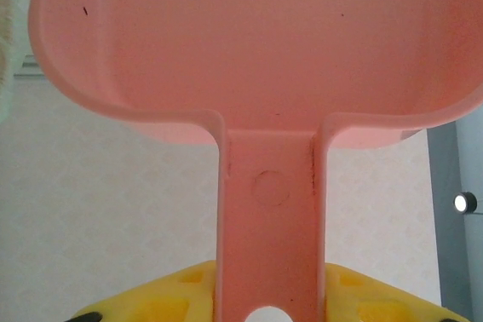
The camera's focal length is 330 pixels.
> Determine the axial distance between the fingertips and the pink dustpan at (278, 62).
5.7 centimetres.
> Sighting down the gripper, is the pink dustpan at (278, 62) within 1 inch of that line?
nope
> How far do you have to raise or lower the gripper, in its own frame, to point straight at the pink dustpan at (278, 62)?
4.9 centimetres up.
